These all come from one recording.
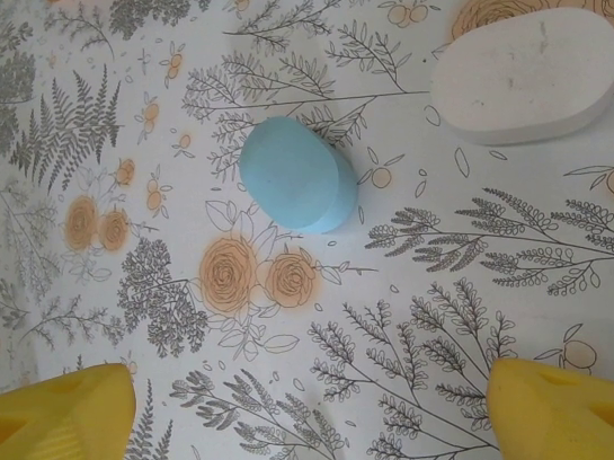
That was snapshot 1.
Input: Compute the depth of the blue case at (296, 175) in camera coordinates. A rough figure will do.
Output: 0.19 metres
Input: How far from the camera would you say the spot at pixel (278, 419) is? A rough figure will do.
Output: 0.21 metres
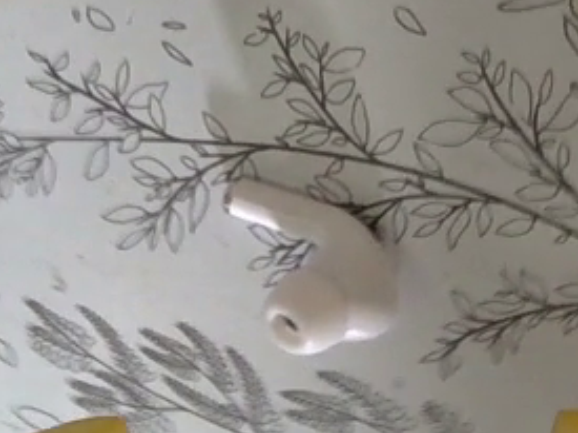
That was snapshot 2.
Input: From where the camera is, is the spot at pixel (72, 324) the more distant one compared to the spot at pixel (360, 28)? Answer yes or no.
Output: yes
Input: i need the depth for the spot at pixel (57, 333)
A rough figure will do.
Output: 0.15 metres
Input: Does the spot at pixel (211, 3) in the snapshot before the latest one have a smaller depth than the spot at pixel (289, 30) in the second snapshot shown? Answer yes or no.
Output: no
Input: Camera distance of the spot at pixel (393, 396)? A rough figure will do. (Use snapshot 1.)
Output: 0.18 metres
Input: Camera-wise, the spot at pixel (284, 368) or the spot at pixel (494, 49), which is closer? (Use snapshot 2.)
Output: the spot at pixel (494, 49)
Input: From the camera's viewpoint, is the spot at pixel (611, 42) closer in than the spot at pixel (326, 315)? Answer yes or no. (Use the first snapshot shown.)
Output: yes
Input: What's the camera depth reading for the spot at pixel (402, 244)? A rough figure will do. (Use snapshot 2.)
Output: 0.13 metres
